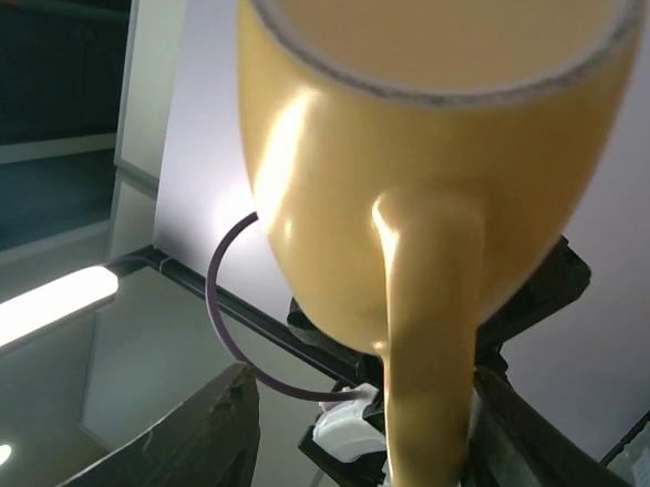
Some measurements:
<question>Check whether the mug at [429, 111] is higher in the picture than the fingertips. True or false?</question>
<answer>True</answer>
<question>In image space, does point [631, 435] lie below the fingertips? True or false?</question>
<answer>True</answer>
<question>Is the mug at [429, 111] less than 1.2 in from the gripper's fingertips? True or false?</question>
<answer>False</answer>
